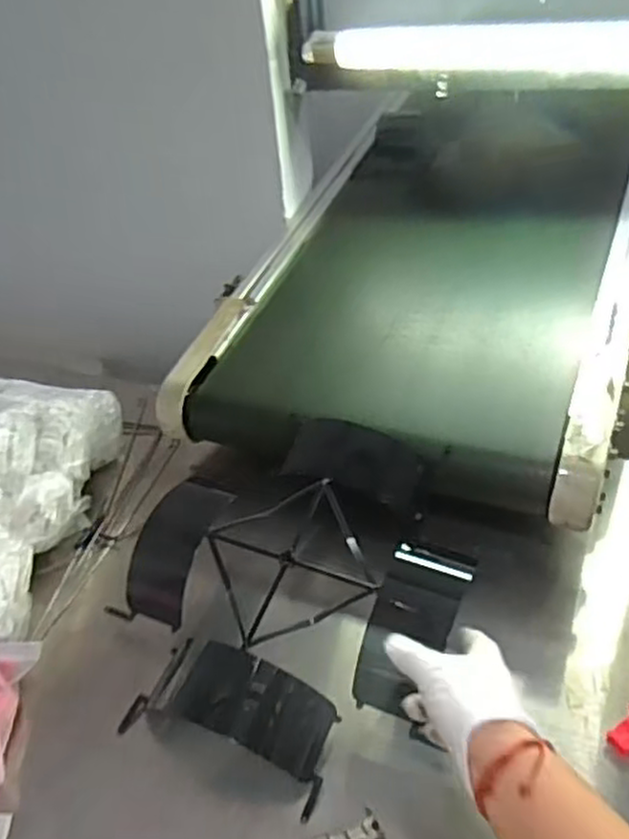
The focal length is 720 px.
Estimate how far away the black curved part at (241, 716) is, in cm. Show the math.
Edges: (137, 695), (322, 785)
Physical span: about 17.1 cm
Span in the image = sqrt((322 - 137)^2 + (785 - 695)^2) = 206 px
Distance = focal length * physical span / span in the image = 720 * 17.1 / 206 = 59.8 cm
